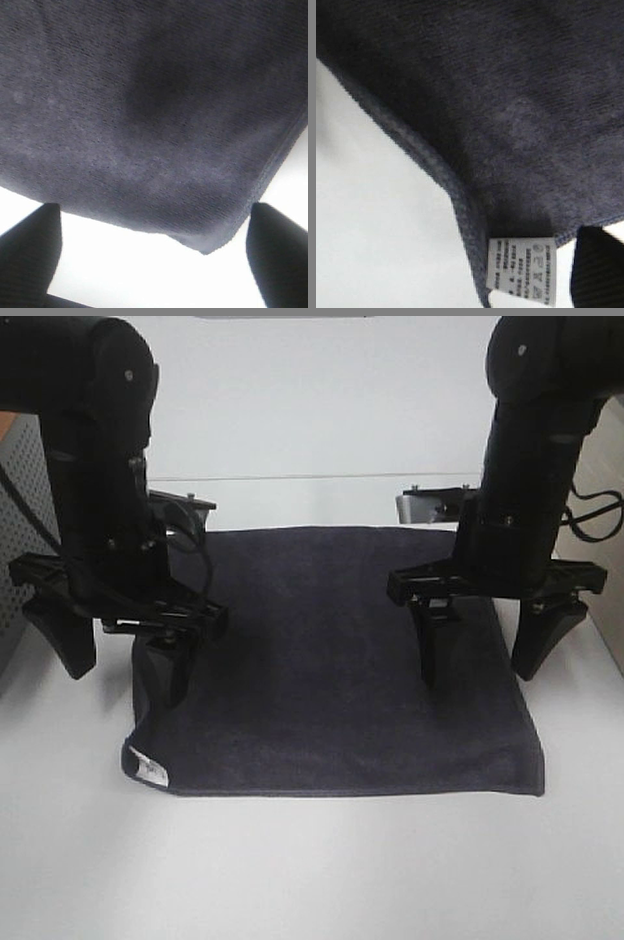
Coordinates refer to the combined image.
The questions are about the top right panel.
**Quick check: width of the tag at pixel <522, 271>? (in millimetres) Return JSON.**
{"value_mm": 25}

**How far into the scene is the tag at pixel <522, 271>, counting from the camera? (in millimetres) Return JSON.**
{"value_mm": 174}

**i need the depth for the towel at pixel <554, 77>
(in millimetres) Return JSON.**
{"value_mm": 153}

